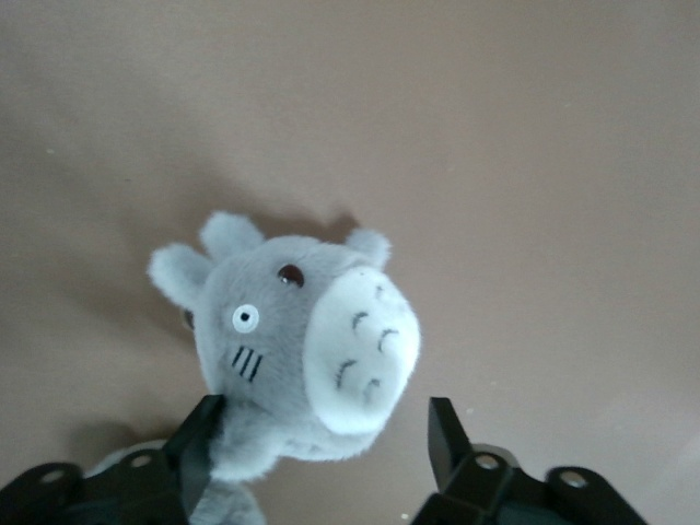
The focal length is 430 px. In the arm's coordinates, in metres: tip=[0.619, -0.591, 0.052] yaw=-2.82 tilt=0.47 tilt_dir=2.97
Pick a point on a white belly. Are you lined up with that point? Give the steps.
White belly: pixel (363, 352)
Going straight down, the gripper lands at: (326, 427)
Error right in the picture ≈ 0.009 m
Error up in the picture ≈ 0.038 m
Picture right, in the arm's axes = (cos(yaw), sin(yaw)) = (cos(-2.82), sin(-2.82)) = (-0.949, -0.316)
Picture up, in the arm's axes = (-sin(yaw), cos(yaw)) = (0.316, -0.949)
Move = error right × picture right + error up × picture up = 0.009 × (-0.949, -0.316) + 0.038 × (0.316, -0.949) = (0.003, -0.039) m
Target = tip + move = (0.619, -0.591) + (0.003, -0.039) = (0.622, -0.630) m
Distance to move = √(0.003² + (-0.039)²) = 0.039 m
Lined up (within 0.02 m)? 0.039 ≥ 0.02, so no
